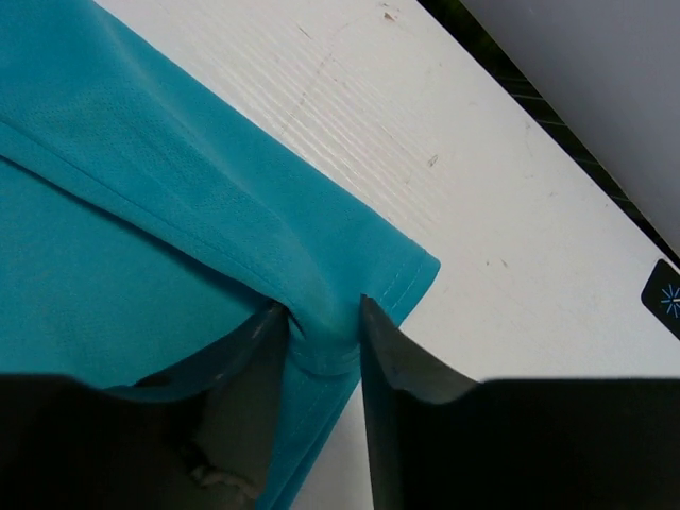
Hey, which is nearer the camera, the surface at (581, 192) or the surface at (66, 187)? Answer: The nearer one is the surface at (66, 187).
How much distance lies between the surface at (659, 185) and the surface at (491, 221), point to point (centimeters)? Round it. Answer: Approximately 12 centimeters.
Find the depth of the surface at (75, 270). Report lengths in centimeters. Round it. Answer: Roughly 15 centimeters.
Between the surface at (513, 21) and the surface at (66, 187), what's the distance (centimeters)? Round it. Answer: Just about 25 centimeters.
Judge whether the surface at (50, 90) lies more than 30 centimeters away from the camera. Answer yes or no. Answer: no
